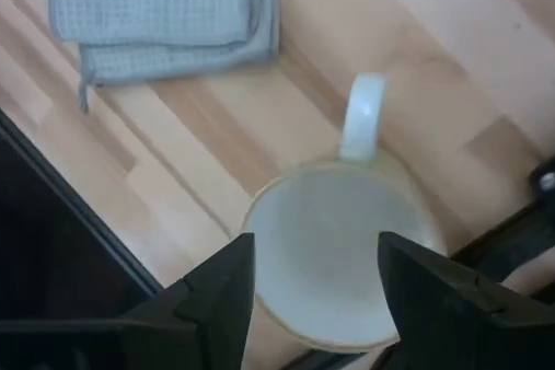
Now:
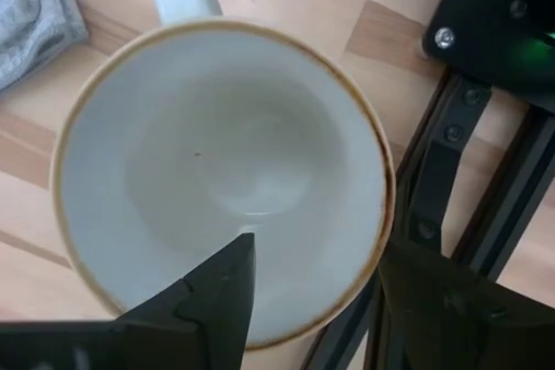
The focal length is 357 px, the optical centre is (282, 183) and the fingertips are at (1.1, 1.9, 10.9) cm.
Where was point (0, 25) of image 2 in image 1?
[225, 37]
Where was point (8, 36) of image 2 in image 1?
[225, 43]
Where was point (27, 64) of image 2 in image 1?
[230, 65]
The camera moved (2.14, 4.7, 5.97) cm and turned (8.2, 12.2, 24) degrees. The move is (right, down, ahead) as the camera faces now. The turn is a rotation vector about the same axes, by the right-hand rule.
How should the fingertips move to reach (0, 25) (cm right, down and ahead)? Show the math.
Same point in image 1: (225, 37)
Lens distortion: small
With the camera's turn undone = (225, 37) rotated by (-8.2, -12.2, -24) degrees = (102, 136)
Parallax in y = 136 − 25 = 111 px
Pixels from centre = 136 − 183 = -47 px
Depth = (focal length × move down − pixels from centre × move ahead) / parallax = (357 × 4.7 − (-47) × 5.97) / 111 = (1677.9 − (-280.59)) / 111 = 1958.49 / 111 = 17.6 cm
Right of the camera ≈ -14.1 cm
Down from the camera ≈ -7.9 cm
From the fingertips = (right, down, depth) − fingertips = (-14.1, -7.9, 17.6) − (1.1, 1.9, 10.9) = (-15.2, -9.8, 6.7) cm
If I closed now, would that point be between the fingertips? no
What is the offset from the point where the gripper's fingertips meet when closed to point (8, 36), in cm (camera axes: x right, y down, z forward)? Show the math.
Same point in image 1: (225, 43)
Lens distortion: small
With the camera's turn undone = (225, 43) rotated by (-8.2, -12.2, -24) degrees = (104, 142)
Parallax in y = 142 − 36 = 106 px
Pixels from centre = 142 − 183 = -41 px
Depth = (focal length × move down − pixels from centre × move ahead) / parallax = (357 × 4.7 − (-41) × 5.97) / 106 = (1677.9 − (-244.77)) / 106 = 1922.67 / 106 = 18.1 cm
Right of the camera ≈ -14.1 cm
Down from the camera ≈ -7.6 cm
From the fingertips = (right, down, depth) − fingertips = (-14.1, -7.6, 18.1) − (1.1, 1.9, 10.9) = (-15.2, -9.5, 7.2) cm
If I closed now, would that point be between the fingertips? no
